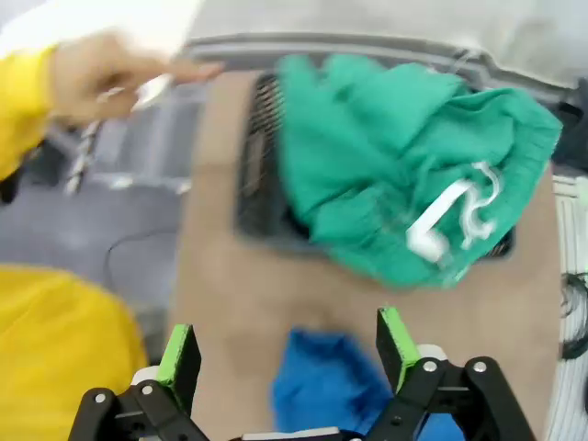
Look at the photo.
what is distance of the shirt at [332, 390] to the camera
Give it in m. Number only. 0.340
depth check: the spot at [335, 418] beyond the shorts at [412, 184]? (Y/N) Y
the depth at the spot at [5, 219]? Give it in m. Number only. 1.650
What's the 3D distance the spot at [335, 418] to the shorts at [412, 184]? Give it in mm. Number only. 283
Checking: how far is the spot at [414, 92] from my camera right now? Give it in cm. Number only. 27.9
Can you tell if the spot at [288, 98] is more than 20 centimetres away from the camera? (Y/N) Y
